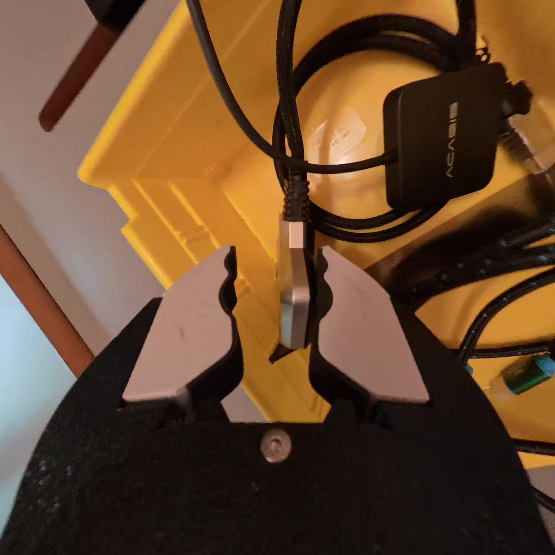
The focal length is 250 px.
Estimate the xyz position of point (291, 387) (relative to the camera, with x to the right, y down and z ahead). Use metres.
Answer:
(0.009, 0.069, 0.162)

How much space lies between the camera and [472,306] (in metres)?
0.183

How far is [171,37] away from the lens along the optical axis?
0.095m

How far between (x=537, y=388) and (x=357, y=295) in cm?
18.9

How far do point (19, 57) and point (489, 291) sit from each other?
45.1 centimetres

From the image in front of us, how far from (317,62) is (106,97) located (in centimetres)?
19.4

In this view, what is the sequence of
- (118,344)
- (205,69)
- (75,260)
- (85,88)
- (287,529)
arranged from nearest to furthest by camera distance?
(287,529) → (118,344) → (205,69) → (85,88) → (75,260)

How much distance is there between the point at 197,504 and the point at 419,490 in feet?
0.123

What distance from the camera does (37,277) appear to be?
33.6cm

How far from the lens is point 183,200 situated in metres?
0.172

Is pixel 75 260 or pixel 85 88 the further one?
pixel 75 260

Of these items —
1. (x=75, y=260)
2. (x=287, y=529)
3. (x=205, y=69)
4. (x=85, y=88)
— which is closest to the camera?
(x=287, y=529)

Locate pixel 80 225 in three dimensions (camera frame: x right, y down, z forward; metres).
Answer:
(-0.217, -0.058, 0.279)

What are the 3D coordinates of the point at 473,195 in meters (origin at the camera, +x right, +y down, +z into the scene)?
(0.126, -0.053, 0.161)

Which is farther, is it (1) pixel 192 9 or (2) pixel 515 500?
(1) pixel 192 9

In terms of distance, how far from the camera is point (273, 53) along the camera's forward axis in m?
0.127

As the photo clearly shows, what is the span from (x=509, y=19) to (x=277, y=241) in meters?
0.173

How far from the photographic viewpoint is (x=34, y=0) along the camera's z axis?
21.2 cm

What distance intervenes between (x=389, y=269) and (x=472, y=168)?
2.99 inches

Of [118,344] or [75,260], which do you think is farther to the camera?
[75,260]

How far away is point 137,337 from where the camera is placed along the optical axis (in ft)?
0.251

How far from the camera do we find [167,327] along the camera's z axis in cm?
8.0

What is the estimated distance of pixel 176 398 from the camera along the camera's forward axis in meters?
0.062
